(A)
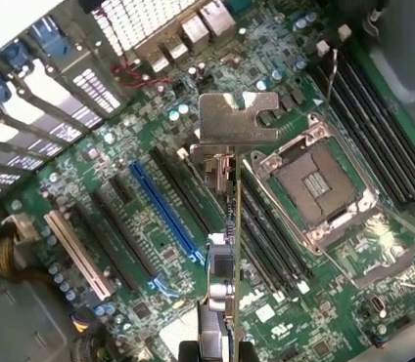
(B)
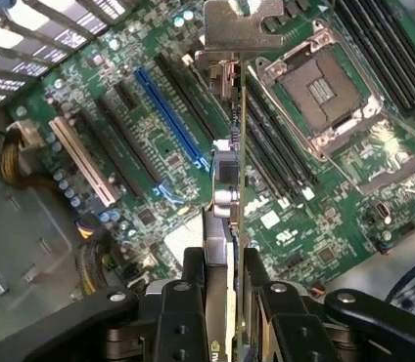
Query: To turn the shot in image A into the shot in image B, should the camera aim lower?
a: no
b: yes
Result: b: yes
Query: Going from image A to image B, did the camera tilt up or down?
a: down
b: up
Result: a: down
